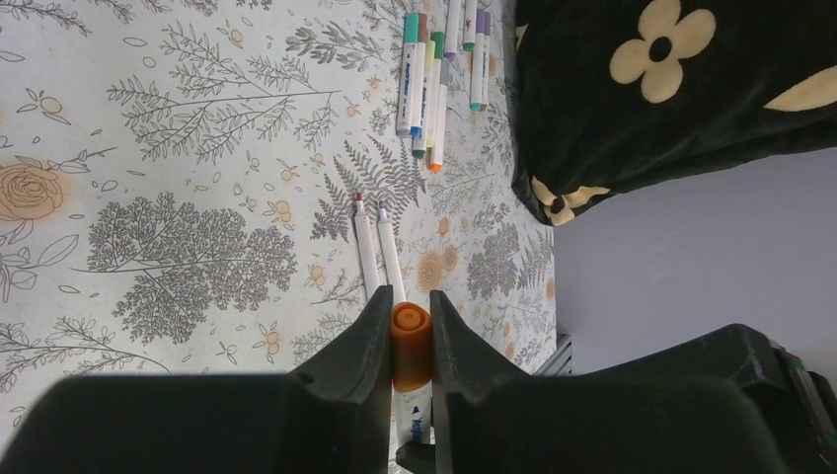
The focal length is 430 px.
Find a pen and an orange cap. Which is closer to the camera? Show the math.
Pen: at (411, 20), depth ≈ 41.3 cm
Orange cap: at (411, 323), depth ≈ 12.0 cm
Comparison: 12.0 < 41.3
Closer to the camera: orange cap
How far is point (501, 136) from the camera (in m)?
0.585
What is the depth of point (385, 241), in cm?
39.3
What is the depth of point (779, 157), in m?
0.597
